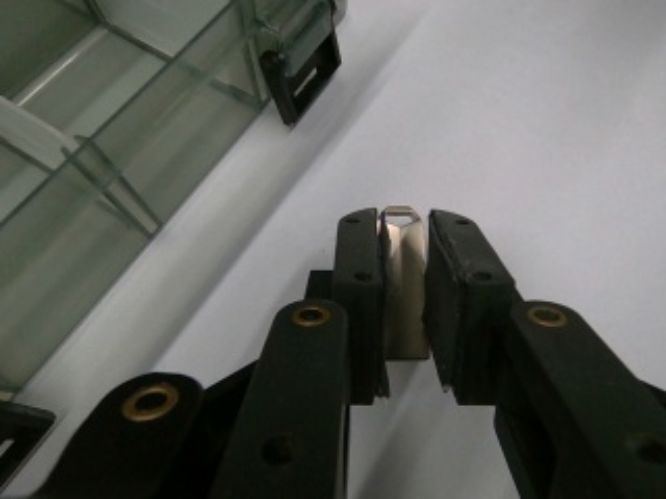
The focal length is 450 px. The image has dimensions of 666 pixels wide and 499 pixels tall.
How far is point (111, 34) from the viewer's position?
0.495ft

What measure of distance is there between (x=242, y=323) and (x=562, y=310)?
7.6 cm

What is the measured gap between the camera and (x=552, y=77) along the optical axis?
142 millimetres

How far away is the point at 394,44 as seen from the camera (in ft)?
0.49

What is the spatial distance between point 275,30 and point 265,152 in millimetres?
35

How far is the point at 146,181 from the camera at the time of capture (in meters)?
0.11

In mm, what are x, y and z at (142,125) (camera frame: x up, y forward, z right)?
(25, 94, -38)

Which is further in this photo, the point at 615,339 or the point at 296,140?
the point at 296,140

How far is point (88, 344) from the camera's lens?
0.12 m

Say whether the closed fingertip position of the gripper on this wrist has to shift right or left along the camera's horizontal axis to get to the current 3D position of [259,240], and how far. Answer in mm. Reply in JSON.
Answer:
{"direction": "left", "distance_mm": 40}

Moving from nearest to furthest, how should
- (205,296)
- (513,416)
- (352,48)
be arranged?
(513,416) → (205,296) → (352,48)

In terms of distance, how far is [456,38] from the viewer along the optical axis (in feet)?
0.49

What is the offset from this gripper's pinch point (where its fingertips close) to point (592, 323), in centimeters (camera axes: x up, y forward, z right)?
(-1.7, 0.2, 4.7)

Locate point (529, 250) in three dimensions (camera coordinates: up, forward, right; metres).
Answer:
(0.000, 0.120, 0.054)

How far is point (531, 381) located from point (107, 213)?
90mm

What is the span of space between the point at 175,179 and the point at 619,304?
0.12 m

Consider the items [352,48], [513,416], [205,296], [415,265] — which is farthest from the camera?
[352,48]

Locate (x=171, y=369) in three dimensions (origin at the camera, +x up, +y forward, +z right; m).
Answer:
(-0.029, 0.112, -0.038)

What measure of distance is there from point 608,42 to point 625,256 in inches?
3.18

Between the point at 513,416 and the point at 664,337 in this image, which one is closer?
the point at 513,416

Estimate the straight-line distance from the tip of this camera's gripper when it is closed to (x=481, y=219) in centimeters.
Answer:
2.8

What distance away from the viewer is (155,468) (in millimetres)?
50

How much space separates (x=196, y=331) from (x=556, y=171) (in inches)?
4.33

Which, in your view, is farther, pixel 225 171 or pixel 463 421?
pixel 225 171

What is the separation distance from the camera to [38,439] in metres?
0.10

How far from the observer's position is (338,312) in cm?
7.1

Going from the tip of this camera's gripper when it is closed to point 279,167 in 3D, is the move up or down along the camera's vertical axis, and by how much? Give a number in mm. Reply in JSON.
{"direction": "up", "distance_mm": 26}
